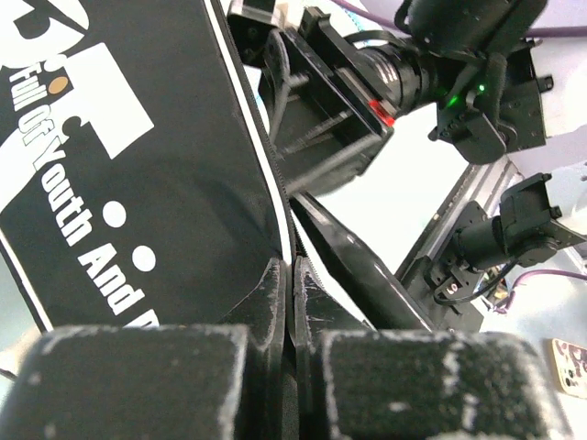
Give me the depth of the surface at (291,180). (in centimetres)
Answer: 19.3 cm
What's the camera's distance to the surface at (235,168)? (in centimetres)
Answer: 15.9 cm
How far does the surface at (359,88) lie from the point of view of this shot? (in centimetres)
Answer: 21.2 cm
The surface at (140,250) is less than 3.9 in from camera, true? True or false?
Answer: false
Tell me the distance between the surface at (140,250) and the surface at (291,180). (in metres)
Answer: 0.082 m
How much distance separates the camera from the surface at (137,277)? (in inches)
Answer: 6.3 in
